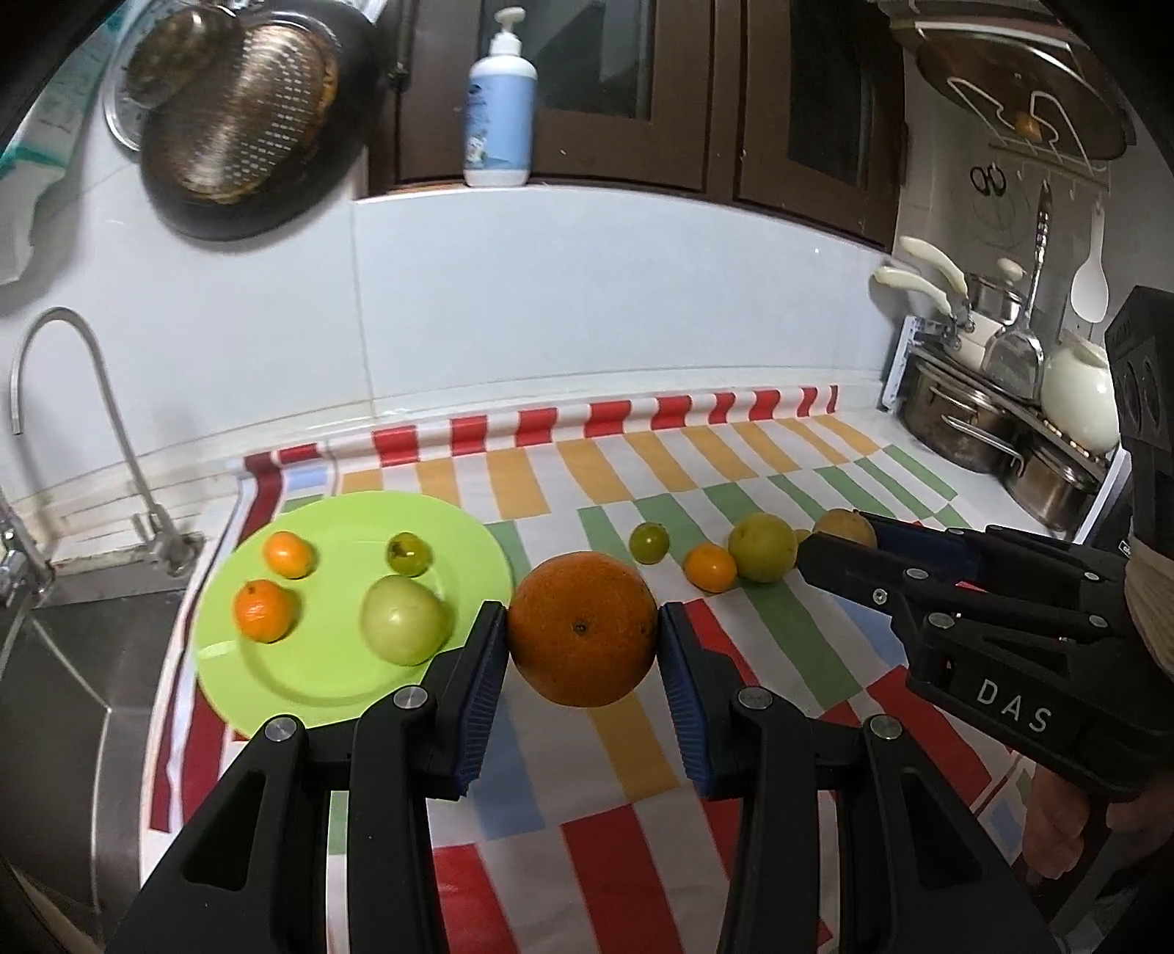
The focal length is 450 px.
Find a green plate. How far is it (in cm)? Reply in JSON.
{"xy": [320, 677], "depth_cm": 21.1}
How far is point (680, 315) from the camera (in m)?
0.44
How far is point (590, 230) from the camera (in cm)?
35.8
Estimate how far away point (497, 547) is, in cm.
29.3
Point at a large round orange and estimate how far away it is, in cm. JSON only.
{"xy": [580, 621], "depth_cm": 10.3}
